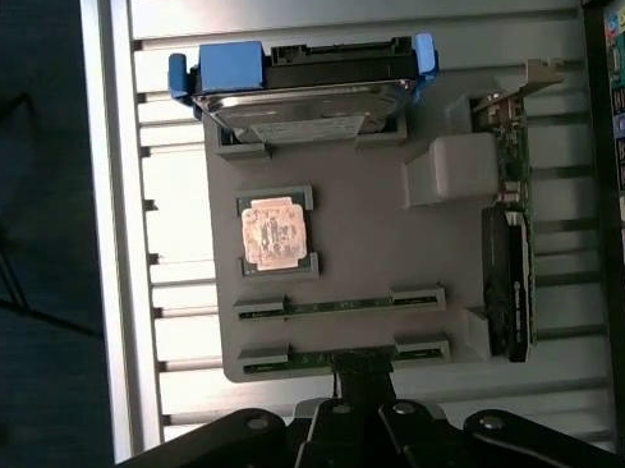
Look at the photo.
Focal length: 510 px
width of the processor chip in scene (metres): 0.043
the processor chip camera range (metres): 0.350
